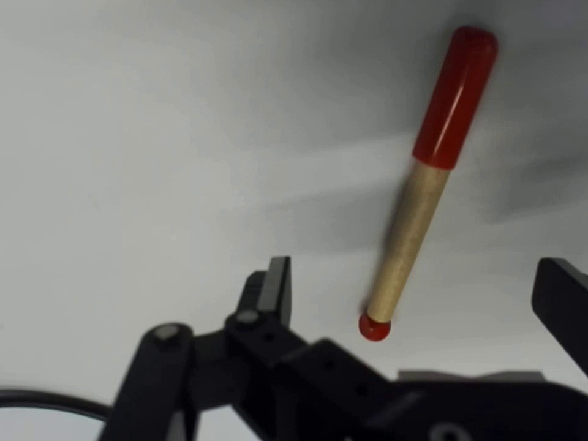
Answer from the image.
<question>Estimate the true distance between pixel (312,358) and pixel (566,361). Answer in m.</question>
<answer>Somewhere around 0.17 metres.</answer>
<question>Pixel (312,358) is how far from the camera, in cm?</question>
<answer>Estimated at 9 centimetres.</answer>
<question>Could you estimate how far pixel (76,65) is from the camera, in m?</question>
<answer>0.18 metres from the camera.</answer>
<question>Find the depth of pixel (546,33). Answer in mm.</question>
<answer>Close to 150 millimetres.</answer>
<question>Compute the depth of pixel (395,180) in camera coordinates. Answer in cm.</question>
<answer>About 18 centimetres.</answer>
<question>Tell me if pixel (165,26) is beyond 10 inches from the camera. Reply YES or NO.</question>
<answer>NO</answer>
